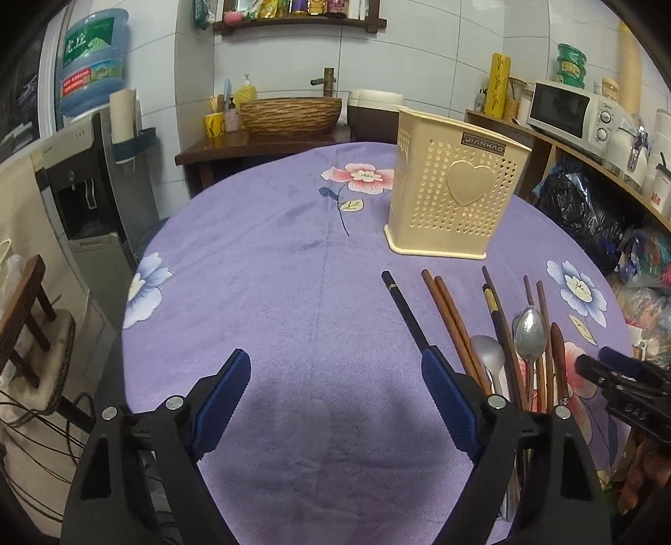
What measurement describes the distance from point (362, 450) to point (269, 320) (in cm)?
12.3

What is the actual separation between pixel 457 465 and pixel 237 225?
33.6 centimetres

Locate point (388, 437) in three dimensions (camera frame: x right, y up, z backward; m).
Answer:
(0.033, -0.099, -0.140)

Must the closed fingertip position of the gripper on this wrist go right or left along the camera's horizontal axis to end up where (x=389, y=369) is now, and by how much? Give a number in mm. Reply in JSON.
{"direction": "right", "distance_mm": 39}

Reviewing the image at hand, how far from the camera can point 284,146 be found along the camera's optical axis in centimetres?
71.3

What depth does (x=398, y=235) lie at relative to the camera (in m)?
0.275

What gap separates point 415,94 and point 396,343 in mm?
1293

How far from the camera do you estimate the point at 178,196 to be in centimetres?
82.4

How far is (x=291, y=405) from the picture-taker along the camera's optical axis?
15.4cm

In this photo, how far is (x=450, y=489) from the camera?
110 mm

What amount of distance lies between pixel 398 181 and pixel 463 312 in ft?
0.501

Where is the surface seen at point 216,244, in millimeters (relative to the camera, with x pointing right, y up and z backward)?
(-140, 43, -276)

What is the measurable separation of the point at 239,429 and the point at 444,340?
6.73 inches

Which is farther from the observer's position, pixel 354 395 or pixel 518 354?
pixel 518 354

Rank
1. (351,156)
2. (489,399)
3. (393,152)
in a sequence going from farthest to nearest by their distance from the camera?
(393,152) → (351,156) → (489,399)

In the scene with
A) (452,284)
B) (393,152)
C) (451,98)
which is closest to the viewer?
(452,284)

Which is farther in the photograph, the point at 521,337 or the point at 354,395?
the point at 521,337

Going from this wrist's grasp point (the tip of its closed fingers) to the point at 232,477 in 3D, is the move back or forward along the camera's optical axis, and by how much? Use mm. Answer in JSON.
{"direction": "back", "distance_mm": 20}

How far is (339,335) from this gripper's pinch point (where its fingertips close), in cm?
6.9

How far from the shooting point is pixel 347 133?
83.0 cm

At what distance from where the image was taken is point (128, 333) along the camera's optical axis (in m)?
0.175

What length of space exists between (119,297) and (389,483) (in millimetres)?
1100

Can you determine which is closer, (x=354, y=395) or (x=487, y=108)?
(x=354, y=395)

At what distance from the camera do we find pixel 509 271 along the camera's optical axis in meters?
0.275

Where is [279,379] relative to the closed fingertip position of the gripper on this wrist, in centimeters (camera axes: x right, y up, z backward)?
(-3.9, -3.3, -3.7)

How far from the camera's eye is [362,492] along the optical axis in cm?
11.2

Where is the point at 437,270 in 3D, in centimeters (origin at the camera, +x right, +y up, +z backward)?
(11.0, 1.2, -26.6)
